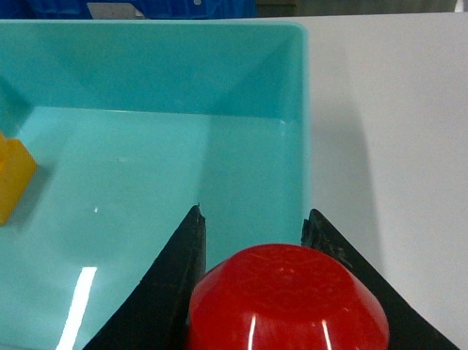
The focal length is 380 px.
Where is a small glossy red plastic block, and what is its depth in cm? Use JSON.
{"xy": [277, 296], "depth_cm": 6.1}
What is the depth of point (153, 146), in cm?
34.7
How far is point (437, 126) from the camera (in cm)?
34.5
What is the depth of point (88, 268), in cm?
27.5
